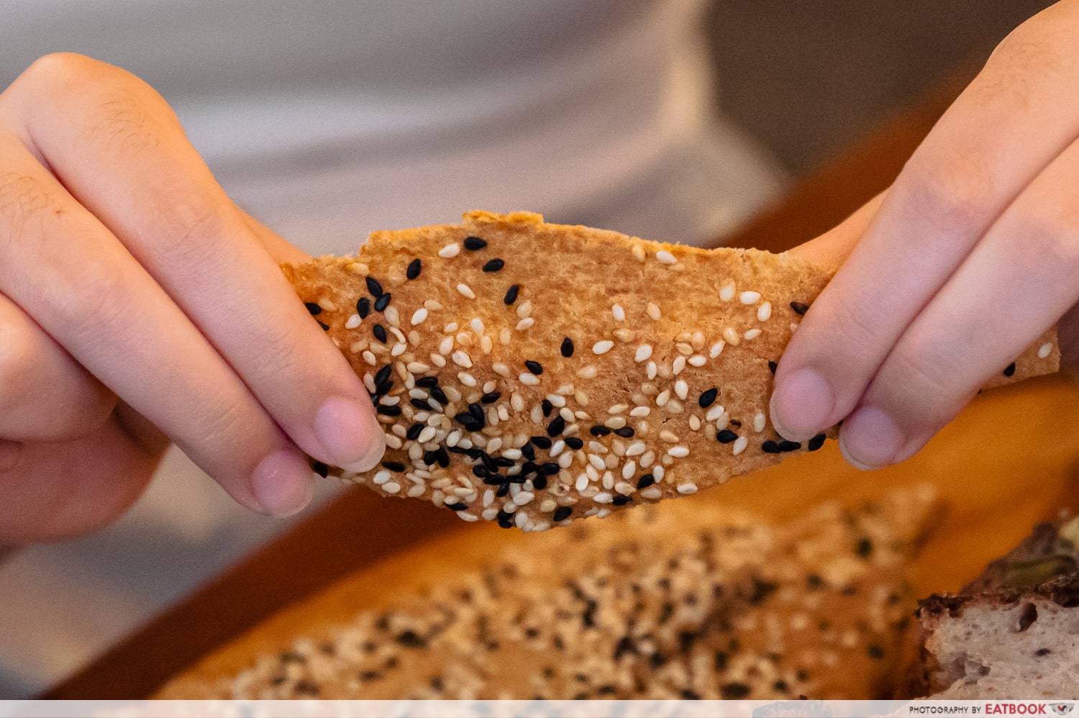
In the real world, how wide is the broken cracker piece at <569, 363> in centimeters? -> 5.0 cm
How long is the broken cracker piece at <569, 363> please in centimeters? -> 12.5 cm
